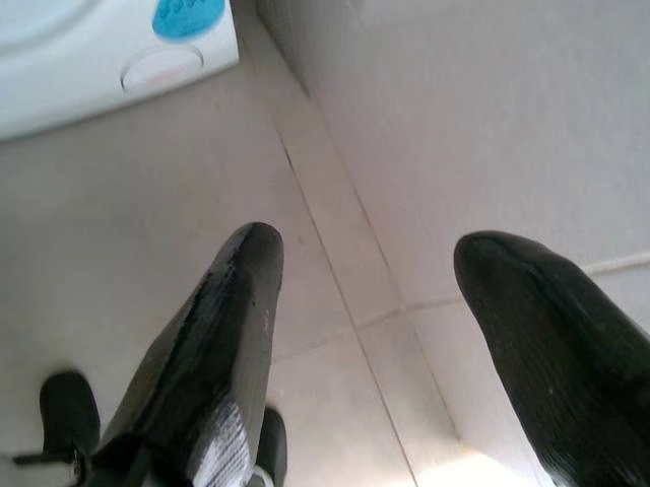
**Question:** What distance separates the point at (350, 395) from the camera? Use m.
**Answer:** ~0.634m

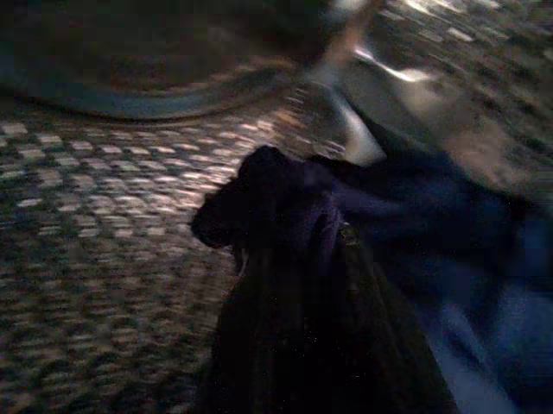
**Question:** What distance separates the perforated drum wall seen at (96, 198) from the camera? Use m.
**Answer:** ~0.338m

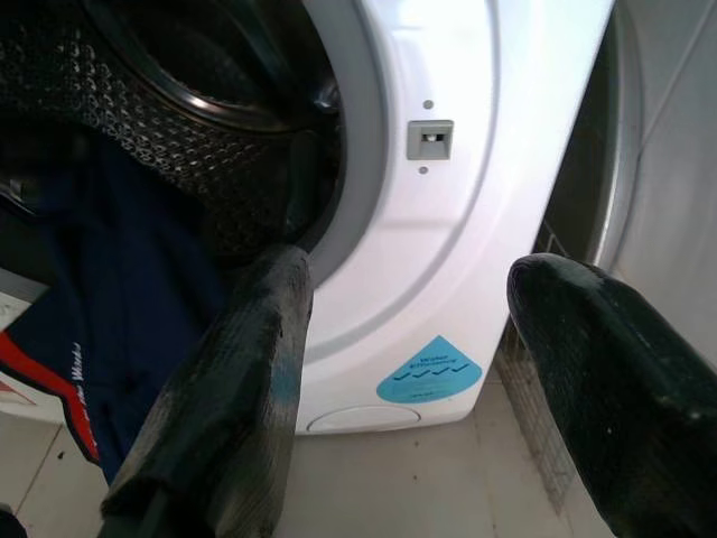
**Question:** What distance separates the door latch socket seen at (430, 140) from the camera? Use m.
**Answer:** ~0.271m

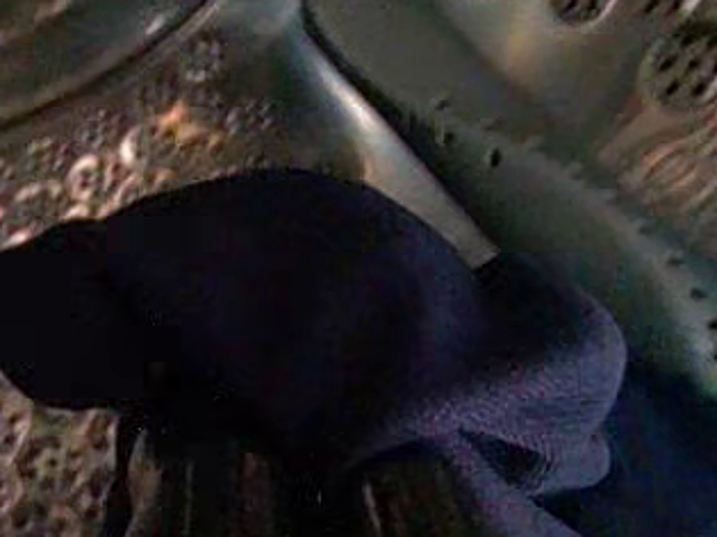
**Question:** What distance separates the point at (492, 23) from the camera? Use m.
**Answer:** ~0.372m

